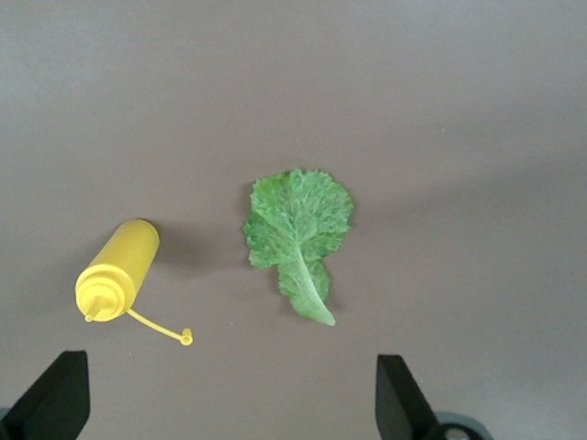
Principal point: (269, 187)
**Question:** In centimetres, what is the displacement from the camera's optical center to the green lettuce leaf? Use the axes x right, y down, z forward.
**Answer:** [3.1, 3.8, 51.6]

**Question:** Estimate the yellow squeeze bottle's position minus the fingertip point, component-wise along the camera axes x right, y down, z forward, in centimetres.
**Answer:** [-11.0, 0.5, 22.9]

